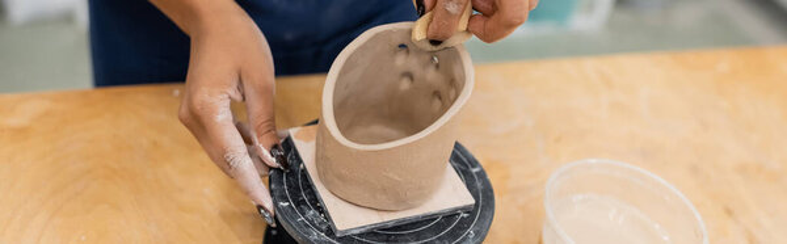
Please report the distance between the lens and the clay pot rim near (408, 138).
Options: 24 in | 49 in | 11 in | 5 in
24 in
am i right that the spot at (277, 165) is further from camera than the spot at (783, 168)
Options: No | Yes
No
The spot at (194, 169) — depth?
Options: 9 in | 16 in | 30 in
30 in
